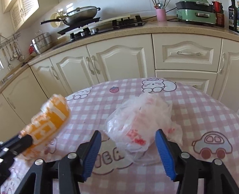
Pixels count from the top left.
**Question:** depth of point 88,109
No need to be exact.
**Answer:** ~10 inches

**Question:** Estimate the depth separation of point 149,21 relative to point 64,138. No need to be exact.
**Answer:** ~22 inches

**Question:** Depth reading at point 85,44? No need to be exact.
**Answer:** ~26 inches

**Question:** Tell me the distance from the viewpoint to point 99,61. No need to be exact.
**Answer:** ~29 inches

